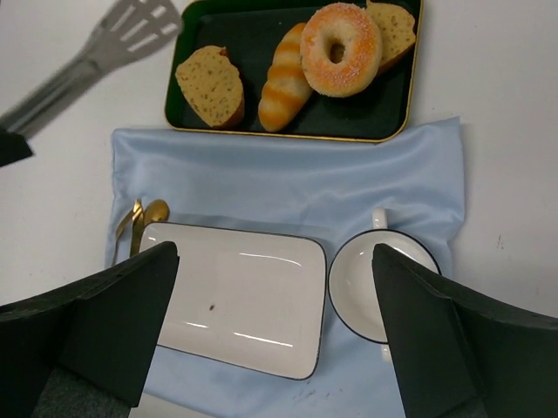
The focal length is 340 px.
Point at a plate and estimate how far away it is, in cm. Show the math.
Location: (248, 296)
Endpoints: (223, 360), (237, 230)
Size in the image = sqrt((237 - 223)^2 + (360 - 230)^2) = 131 px
Actual size ≈ 15.3 cm
Distance from the camera = focal length * actual size / size in the image = 340 * 15.3 / 131 = 39.7 cm
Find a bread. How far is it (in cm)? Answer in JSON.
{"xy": [210, 83], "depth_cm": 43.4}
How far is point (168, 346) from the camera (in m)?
0.424
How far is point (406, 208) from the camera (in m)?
0.356
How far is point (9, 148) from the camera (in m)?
0.239
